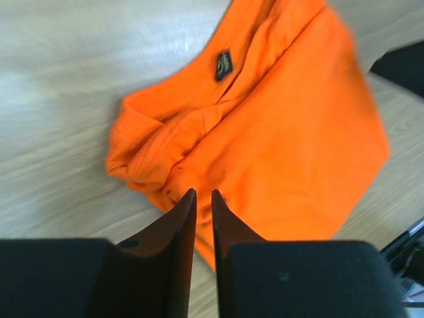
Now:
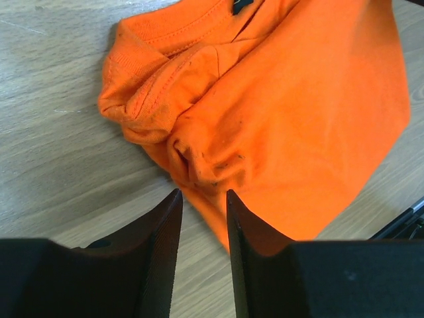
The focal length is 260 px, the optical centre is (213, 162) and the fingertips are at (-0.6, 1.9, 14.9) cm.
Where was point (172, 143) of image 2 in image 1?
[166, 192]
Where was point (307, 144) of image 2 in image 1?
[288, 183]
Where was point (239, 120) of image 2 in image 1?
[223, 170]
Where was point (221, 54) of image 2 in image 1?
[206, 116]
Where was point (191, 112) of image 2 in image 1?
[183, 163]
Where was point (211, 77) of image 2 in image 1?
[199, 135]
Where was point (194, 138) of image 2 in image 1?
[185, 185]
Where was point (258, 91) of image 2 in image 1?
[239, 143]
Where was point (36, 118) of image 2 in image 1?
[57, 176]
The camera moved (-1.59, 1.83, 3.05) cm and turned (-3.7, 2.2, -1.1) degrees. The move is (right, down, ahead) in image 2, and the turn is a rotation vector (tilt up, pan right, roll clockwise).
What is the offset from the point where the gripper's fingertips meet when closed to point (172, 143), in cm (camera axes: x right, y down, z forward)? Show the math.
In image 1: (166, 192)
Lens distortion: small
With the camera's turn undone = (166, 192) rotated by (3.7, -2.2, 1.1) degrees = (155, 174)
Disparity in y = 174 - 143 = 31 px
Pixels from centre = 174 - 162 = 12 px
Depth = (focal length * move down - pixels from centre * move ahead) / disparity = (260 * 1.83 - 12 * 3.05) / 31 = (475.8 - 36.6) / 31 = 439.2 / 31 = 14.2 cm
Right of the camera = (x - centre x) * depth / focal length = (172 - 213) * 14.2 / 260 = -2.2 cm
Down from the camera = (y - centre y) * depth / focal length = (143 - 162) * 14.2 / 260 = -1.0 cm
From the fingertips = (right, down, depth) - fingertips = (-2.2, -1.0, 14.2) - (-0.6, 1.9, 14.9) = (-1.6, -2.9, -0.7) cm
Between the fingers? no
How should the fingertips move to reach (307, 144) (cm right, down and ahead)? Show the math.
In image 1: (288, 183)
Lens distortion: small
With the camera's turn undone = (288, 183) rotated by (3.7, -2.2, 1.1) degrees = (277, 167)
Disparity in x = 277 - 307 = -30 px
Pixels from centre = 277 - 213 = 64 px
Depth = (focal length * move right - pixels from centre * move ahead) / disparity = (260 * (-1.59) - 64 * 3.05) / (-30) = (-413.4 - 195.2) / (-30) = -608.6 / (-30) = 20.3 cm
Right of the camera = (x - centre x) * depth / focal length = (307 - 213) * 20.3 / 260 = 7.3 cm
Down from the camera = (y - centre y) * depth / focal length = (144 - 162) * 20.3 / 260 = -1.4 cm
From the fingertips = (right, down, depth) - fingertips = (7.3, -1.4, 20.3) - (-0.6, 1.9, 14.9) = (7.9, -3.3, 5.4) cm
Between the fingers? no
